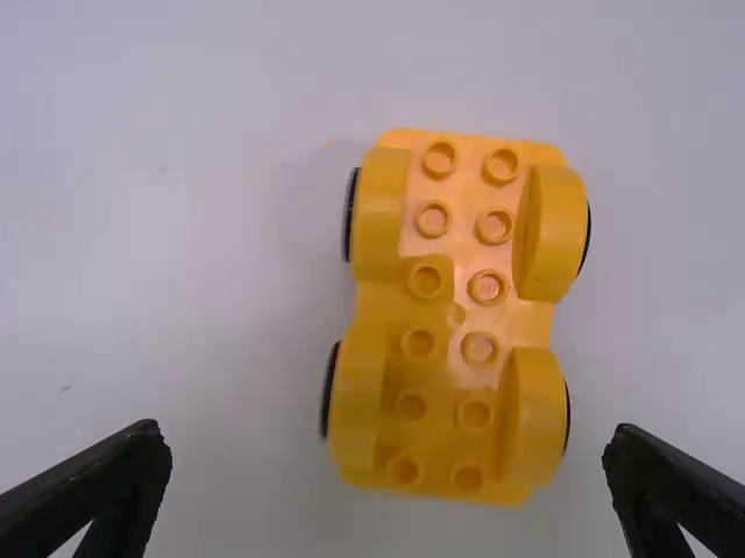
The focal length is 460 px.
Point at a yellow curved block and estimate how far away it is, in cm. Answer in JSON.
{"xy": [469, 223], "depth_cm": 11.5}
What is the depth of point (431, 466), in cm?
11.3
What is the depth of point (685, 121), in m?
0.14
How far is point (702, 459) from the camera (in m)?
0.13
